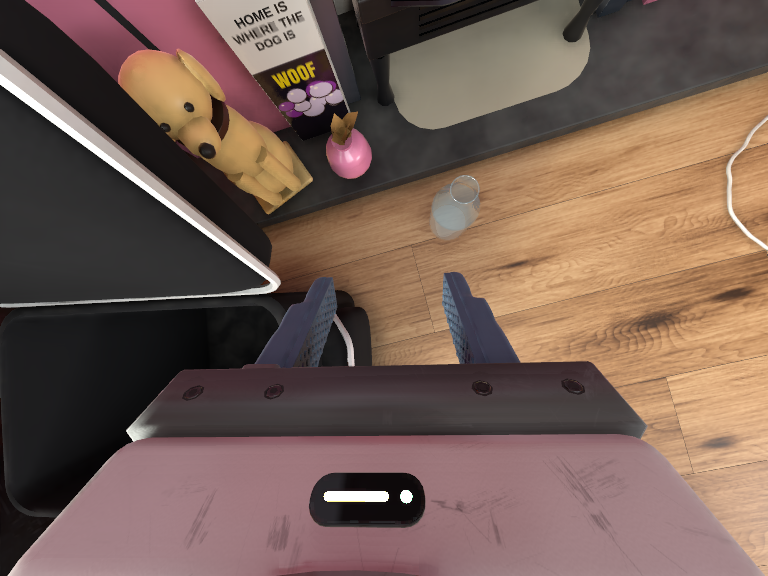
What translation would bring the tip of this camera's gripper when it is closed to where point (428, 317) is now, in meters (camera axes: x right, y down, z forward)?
(0.091, 0.060, 0.439)

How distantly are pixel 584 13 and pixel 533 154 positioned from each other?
0.22 m

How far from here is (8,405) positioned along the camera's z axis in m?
0.33

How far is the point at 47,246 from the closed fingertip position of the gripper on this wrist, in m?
0.22

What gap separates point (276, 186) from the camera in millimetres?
526

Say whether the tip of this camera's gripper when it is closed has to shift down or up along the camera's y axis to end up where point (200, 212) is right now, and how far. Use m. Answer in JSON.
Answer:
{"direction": "up", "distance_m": 0.047}

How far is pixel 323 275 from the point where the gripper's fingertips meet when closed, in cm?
48.2

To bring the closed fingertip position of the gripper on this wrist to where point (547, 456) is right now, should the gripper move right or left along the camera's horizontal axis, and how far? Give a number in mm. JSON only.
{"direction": "right", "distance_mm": 27}

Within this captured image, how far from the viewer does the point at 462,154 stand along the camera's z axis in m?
0.56

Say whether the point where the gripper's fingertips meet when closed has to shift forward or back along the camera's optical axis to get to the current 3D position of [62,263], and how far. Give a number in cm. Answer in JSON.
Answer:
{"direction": "forward", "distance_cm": 4.4}

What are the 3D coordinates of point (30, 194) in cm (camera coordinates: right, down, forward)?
(-16.8, -4.4, 13.7)

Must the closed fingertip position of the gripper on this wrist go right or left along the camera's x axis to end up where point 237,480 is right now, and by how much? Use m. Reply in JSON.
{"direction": "left", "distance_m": 0.029}

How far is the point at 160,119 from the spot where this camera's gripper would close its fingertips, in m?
0.33

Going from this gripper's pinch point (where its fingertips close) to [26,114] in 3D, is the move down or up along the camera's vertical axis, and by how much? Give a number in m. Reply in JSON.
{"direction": "up", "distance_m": 0.064}

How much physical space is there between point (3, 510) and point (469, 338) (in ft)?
2.08

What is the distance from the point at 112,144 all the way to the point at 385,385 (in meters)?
0.15

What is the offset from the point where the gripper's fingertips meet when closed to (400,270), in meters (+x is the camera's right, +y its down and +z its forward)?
(0.032, -0.038, 0.444)

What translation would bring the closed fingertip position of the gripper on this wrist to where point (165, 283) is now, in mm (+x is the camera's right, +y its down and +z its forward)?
(-191, -5, 84)

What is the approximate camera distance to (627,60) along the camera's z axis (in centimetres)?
52.3

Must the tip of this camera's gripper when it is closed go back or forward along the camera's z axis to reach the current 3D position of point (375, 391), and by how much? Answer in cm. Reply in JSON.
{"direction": "back", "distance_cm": 9.5}
